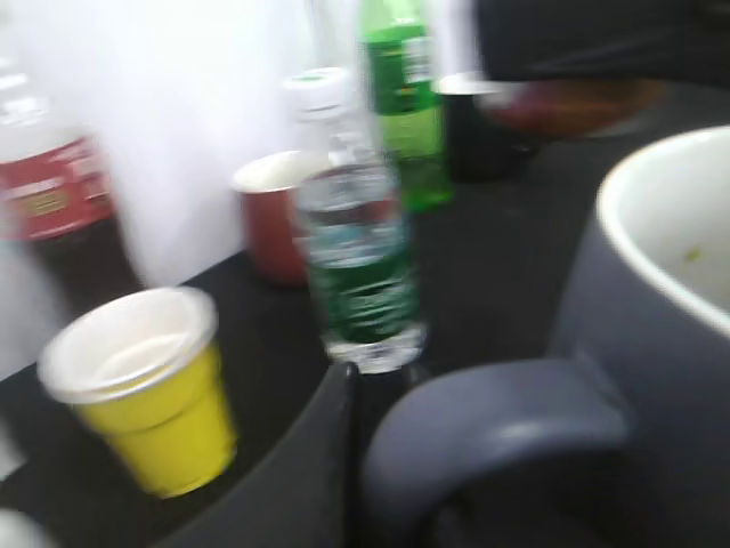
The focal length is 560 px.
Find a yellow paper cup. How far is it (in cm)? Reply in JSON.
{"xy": [148, 405], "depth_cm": 23.5}
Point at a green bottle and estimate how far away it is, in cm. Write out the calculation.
Pixel: (406, 105)
Opposite edges: (374, 108), (438, 97)
Apparent size = √((438 - 374)² + (108 - 97)²) = 65 px
Physical size ≈ 5.2 cm
Distance from the camera = focal length × physical size / apparent size = 560 × 5.2 / 65 = 44.8 cm
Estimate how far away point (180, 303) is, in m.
0.271
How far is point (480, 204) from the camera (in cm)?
46.6
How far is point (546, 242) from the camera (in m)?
0.400
